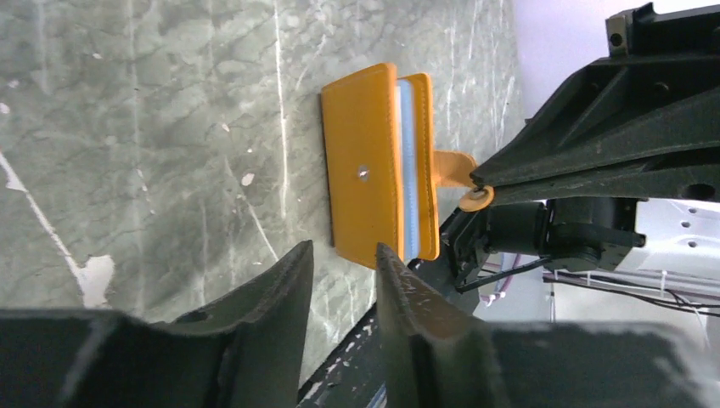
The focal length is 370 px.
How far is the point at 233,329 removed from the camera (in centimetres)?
6.5

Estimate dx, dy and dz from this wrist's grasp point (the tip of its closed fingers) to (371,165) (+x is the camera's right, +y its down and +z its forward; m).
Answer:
(0.012, -0.039, 0.040)

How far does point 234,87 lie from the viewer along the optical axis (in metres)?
0.188

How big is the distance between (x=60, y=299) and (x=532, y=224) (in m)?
0.397

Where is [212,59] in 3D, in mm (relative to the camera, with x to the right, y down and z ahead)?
(-71, -72, 177)

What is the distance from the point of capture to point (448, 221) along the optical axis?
0.387 m

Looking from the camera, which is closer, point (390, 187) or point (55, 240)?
point (55, 240)

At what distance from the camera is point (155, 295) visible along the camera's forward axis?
0.529 ft

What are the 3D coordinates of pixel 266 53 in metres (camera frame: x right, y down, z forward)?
(-0.051, -0.084, 0.202)

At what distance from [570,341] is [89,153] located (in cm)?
16.7

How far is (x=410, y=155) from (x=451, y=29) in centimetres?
25.9

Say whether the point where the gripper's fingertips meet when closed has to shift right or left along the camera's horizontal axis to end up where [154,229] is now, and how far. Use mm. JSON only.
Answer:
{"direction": "left", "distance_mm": 84}

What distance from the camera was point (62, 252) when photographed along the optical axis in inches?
5.32

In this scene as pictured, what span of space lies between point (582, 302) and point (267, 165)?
3.204 feet

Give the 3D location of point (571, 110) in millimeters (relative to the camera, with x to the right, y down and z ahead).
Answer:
(101, -45, 172)

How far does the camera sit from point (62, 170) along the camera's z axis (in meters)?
0.134

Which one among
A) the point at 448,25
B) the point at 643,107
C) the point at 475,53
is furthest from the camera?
the point at 475,53

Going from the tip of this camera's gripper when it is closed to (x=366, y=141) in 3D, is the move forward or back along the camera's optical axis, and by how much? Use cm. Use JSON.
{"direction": "forward", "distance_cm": 4.2}

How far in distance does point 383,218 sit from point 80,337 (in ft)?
0.518

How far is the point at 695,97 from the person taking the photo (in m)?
0.123

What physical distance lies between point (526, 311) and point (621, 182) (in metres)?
0.559

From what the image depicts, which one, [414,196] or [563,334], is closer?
[563,334]

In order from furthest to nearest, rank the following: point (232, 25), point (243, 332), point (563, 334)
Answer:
point (232, 25) → point (243, 332) → point (563, 334)

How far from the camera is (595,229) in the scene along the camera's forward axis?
344mm

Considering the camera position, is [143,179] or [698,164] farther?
[143,179]

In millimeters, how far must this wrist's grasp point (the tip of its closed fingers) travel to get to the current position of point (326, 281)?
104

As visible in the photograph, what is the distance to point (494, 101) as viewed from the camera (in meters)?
0.479
